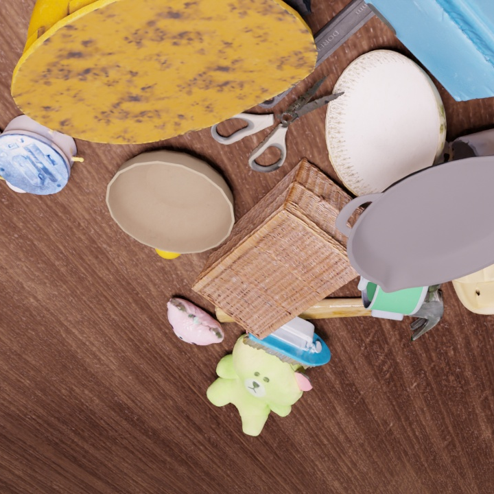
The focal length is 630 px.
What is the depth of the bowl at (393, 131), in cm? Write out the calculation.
Edges: (379, 49), (379, 192)
Physical span ≈ 14.2 cm
Span in pixels = 192 - 49 = 143 px
Depth = focal length × physical span / span in pixels = 630 × 14.2 / 143 = 62.6 cm
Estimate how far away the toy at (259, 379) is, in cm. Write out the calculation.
Edges: (224, 356), (289, 414)
Physical span ≈ 14.0 cm
Span in pixels = √((289 - 224)² + (414 - 356)²) = 87 px
Depth = focal length × physical span / span in pixels = 630 × 14.0 / 87 = 101.4 cm
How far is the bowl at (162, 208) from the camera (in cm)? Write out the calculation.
Edges: (105, 201), (233, 201)
Physical span ≈ 15.4 cm
Span in pixels = 233 - 105 = 128 px
Depth = focal length × physical span / span in pixels = 630 × 15.4 / 128 = 75.8 cm
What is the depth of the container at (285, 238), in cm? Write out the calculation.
Edges: (226, 315), (350, 195)
Physical span ≈ 20.5 cm
Span in pixels = √((350 - 226)² + (315 - 195)²) = 173 px
Depth = focal length × physical span / span in pixels = 630 × 20.5 / 173 = 74.7 cm
